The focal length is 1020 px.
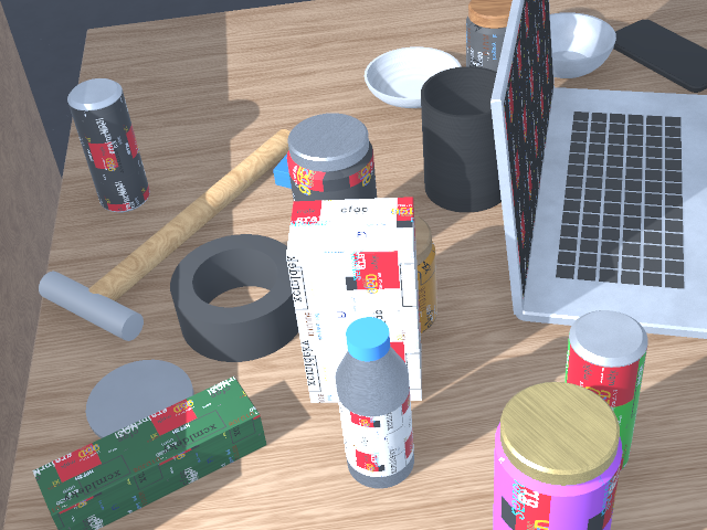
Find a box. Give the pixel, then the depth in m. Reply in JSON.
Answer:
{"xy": [150, 457], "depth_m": 0.772}

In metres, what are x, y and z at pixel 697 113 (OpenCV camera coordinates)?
(0.366, -0.162, 1.086)

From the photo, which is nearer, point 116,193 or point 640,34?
point 116,193

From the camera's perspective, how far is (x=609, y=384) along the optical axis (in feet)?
2.285

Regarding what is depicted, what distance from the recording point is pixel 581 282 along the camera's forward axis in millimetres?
913

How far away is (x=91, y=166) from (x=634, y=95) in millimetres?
586

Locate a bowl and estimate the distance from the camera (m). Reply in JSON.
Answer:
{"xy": [405, 74], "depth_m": 1.200}

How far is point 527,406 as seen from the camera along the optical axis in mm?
656

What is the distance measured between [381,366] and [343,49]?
2.141 feet

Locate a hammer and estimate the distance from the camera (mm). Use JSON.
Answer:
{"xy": [157, 248], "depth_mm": 979}

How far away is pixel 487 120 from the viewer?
944mm

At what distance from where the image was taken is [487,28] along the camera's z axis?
1111mm

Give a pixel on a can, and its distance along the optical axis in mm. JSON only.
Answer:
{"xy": [109, 144], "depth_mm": 999}

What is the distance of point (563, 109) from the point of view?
1111 mm

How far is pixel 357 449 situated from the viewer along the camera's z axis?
75.8 cm

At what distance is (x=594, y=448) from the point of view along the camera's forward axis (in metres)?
0.628

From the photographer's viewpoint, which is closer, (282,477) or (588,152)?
(282,477)

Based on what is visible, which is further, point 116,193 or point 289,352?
point 116,193

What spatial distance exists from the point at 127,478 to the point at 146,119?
0.541m

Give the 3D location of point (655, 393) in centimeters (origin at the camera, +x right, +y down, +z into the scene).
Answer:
(24.5, 10.4, 82.9)

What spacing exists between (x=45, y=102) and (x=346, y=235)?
1938 millimetres
